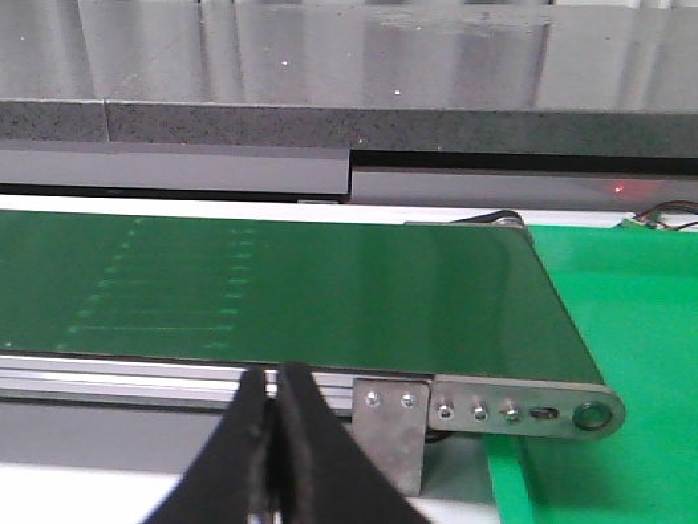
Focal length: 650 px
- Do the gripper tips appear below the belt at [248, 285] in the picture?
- Yes
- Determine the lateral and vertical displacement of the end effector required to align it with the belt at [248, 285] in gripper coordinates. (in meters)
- Left: 0.014 meters; down: 0.078 meters
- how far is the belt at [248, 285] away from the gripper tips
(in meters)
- 0.239 meters
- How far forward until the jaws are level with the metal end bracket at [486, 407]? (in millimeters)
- 139 millimeters
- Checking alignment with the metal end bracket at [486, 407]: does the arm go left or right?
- Right
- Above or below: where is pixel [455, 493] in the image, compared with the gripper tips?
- Below
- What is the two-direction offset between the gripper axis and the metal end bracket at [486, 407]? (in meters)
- Right: 0.091 meters; down: 0.096 meters
